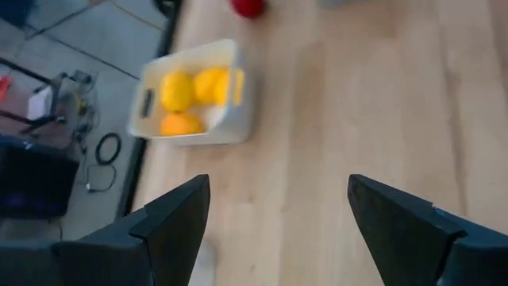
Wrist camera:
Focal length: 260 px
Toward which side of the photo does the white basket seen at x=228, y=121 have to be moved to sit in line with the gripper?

Right.

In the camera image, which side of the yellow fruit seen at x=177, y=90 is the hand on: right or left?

Right.

